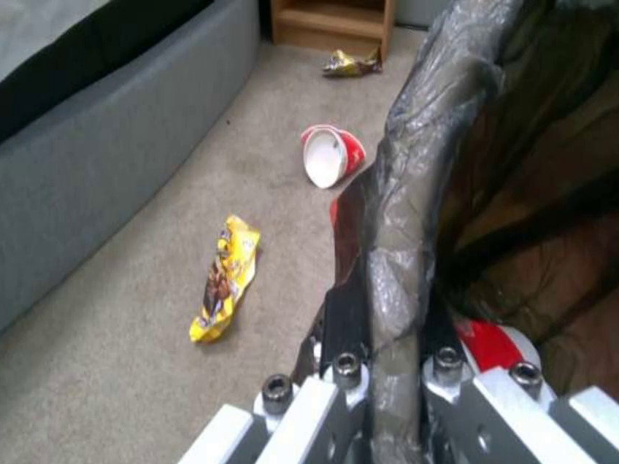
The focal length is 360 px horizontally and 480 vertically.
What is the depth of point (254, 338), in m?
0.562
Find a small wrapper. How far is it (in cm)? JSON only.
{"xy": [343, 64], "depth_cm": 111.1}
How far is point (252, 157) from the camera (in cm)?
84.6
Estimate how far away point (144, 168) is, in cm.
69.1
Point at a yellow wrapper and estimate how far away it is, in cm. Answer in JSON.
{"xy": [231, 274], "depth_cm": 60.4}
